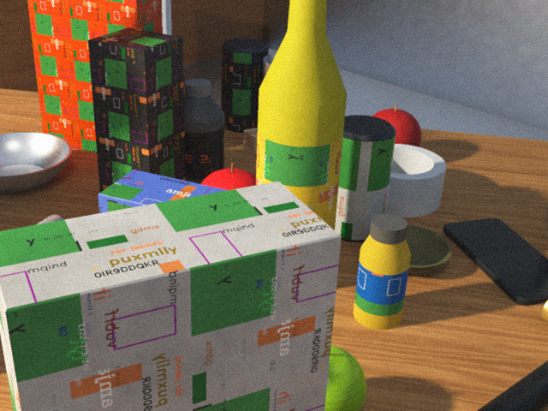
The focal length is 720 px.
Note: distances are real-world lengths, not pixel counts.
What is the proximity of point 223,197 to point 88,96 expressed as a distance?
0.599 m

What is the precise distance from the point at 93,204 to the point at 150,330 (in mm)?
533

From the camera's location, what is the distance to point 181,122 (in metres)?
0.802

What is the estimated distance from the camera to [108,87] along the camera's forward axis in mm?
751

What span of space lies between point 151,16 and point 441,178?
1.299 ft

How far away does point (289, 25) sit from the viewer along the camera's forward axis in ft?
1.924

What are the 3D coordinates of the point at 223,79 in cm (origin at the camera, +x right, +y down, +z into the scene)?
(-7.0, -17.7, 100.4)

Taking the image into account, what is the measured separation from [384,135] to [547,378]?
0.279m

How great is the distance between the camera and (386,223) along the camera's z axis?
60.2 cm

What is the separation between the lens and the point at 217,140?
839 millimetres

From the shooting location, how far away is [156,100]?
74.9 cm

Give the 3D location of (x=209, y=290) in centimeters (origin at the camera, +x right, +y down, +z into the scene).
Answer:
(-2.8, 3.7, 31.4)

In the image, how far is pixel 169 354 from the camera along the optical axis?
1.049ft

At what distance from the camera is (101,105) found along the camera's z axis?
0.766m

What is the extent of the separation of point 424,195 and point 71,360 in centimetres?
57.7

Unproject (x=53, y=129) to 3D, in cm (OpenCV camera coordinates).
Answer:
(-29.4, -10.1, 95.5)

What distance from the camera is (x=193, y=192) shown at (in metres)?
0.679

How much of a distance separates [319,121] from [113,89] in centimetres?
26.3
